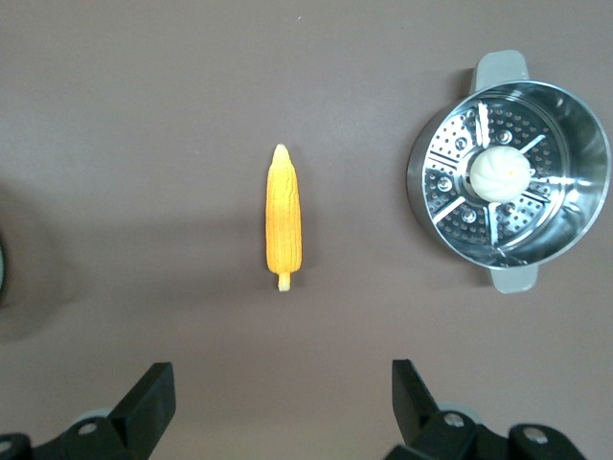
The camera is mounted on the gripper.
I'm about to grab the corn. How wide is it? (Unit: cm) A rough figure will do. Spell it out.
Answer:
Five centimetres.
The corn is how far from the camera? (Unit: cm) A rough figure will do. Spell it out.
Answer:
Fifty-two centimetres.
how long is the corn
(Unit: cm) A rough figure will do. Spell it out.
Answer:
Twenty-one centimetres.
